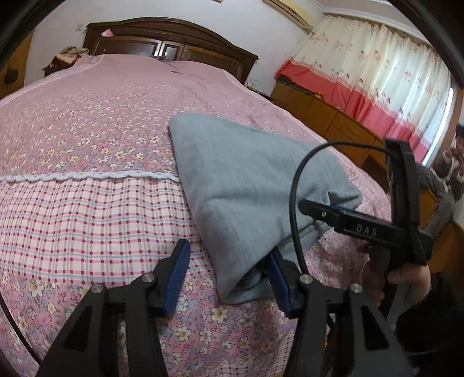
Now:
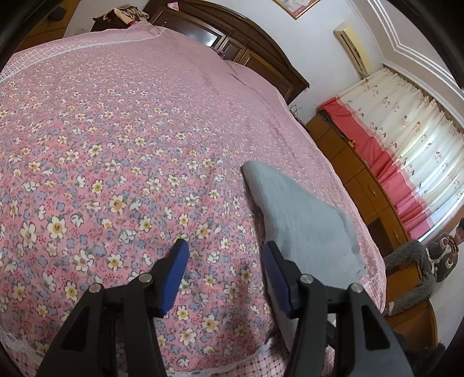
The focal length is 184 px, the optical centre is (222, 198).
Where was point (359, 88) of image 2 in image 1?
[308, 42]
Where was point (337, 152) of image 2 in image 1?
[307, 108]
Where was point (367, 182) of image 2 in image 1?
[346, 125]
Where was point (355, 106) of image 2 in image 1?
[310, 60]
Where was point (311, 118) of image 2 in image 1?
[273, 87]
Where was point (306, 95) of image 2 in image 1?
[259, 68]
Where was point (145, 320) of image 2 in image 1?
on the gripper
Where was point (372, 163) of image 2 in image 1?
[345, 107]
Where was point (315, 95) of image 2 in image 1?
[269, 65]
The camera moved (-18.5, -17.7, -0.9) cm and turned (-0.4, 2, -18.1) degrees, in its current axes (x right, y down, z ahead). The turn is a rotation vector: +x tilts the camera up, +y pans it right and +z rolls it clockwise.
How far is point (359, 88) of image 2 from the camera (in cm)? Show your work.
Match in image 1: (308, 42)
Lens distortion: too large to triangulate
Depth ≈ 183.7 cm
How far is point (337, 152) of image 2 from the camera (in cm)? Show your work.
Match in image 1: (307, 108)
Lens distortion: too large to triangulate
Depth ≈ 206.6 cm
